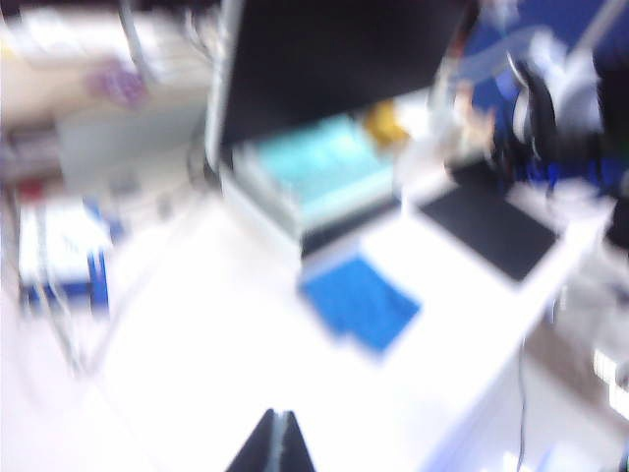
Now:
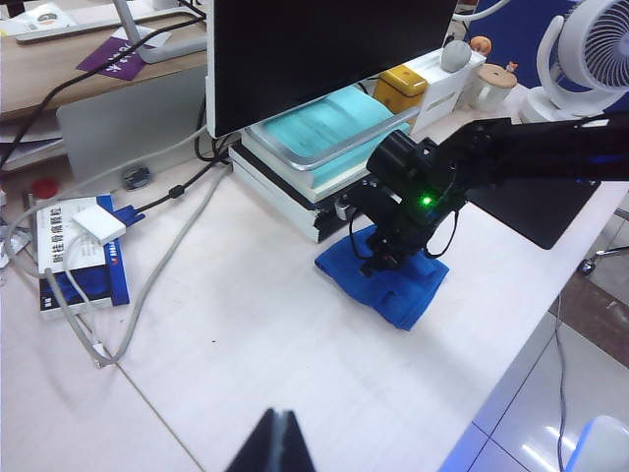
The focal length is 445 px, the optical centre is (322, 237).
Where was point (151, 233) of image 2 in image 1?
[135, 241]
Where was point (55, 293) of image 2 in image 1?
[37, 292]
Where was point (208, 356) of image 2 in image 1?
[183, 367]
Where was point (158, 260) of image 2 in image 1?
[140, 269]
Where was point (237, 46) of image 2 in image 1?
[241, 73]
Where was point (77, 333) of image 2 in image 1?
[54, 335]
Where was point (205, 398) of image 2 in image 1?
[177, 409]
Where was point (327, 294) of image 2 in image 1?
[304, 315]
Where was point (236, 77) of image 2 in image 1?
[236, 101]
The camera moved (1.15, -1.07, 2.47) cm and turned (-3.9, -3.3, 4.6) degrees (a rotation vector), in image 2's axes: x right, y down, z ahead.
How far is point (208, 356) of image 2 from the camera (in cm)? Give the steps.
Match in image 1: (183, 367)
Lens distortion: small
With the camera's turn undone = (183, 367) rotated by (3.9, 3.3, -4.6) degrees = (222, 342)
Parallax in x = 222 − 208 = 14 px
Pixels from centre = 222 − 322 = -100 px
Depth = (focal length × move right − pixels from centre × move ahead) / parallax = (445 × 1.15 − (-100) × 2.47) / 14 = (511.75 − (-247)) / 14 = 758.75 / 14 = 54.2 cm
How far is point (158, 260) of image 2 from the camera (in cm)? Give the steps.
Match in image 1: (140, 269)
Lens distortion: small
With the camera's turn undone = (140, 269) rotated by (3.9, 3.3, -4.6) degrees = (172, 251)
Parallax in x = 172 − 158 = 14 px
Pixels from centre = 172 − 322 = -150 px
Depth = (focal length × move right − pixels from centre × move ahead) / parallax = (445 × 1.15 − (-150) × 2.47) / 14 = (511.75 − (-370.5)) / 14 = 882.25 / 14 = 63.0 cm
